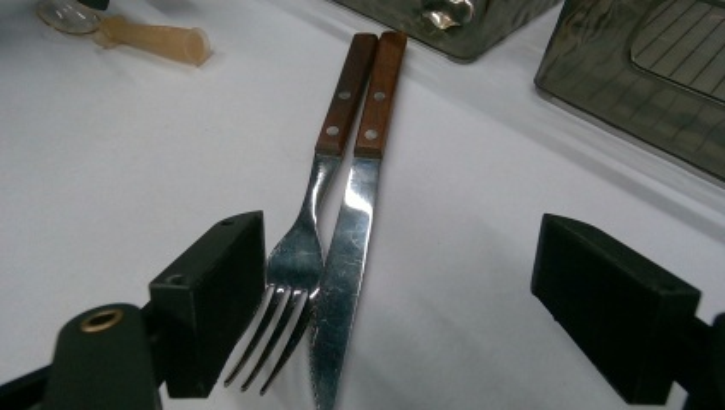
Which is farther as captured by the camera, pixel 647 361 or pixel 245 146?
pixel 245 146

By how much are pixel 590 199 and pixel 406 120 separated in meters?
0.092

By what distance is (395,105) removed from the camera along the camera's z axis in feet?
0.651

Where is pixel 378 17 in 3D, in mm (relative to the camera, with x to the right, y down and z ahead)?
(11, -123, 243)

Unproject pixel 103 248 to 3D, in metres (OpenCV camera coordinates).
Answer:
(-0.107, 0.018, 0.152)

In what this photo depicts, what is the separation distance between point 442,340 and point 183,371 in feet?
0.277

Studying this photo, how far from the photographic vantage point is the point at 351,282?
13.6 centimetres

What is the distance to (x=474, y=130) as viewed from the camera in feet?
0.605

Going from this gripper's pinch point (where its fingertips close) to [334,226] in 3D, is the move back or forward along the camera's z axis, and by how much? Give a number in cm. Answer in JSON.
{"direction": "forward", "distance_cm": 4.1}

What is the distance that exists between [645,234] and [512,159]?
2.36 inches

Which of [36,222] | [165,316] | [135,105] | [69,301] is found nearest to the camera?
[165,316]

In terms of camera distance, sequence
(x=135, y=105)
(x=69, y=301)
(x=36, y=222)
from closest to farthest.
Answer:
(x=69, y=301), (x=36, y=222), (x=135, y=105)

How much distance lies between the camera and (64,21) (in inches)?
10.33

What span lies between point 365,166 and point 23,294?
14.3cm

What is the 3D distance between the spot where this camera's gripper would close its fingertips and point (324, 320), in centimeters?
4.3

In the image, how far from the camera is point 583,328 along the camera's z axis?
81 millimetres

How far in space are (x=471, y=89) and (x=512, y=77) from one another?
0.027 metres

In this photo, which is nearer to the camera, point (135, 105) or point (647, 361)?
point (647, 361)

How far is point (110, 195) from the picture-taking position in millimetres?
169

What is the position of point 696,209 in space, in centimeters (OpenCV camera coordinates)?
(13.9, 0.2, 15.3)

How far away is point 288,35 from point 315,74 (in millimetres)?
51

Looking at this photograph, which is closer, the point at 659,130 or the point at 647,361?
the point at 647,361

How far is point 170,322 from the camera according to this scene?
6.3cm

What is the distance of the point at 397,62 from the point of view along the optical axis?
20.3 cm

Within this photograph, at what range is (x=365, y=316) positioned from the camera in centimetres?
13.1

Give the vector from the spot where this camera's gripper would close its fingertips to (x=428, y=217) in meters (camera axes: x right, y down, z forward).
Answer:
(0.019, -0.001, 0.042)

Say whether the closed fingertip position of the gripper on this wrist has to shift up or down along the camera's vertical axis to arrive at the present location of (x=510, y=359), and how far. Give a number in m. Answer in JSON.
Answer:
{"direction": "down", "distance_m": 0.043}
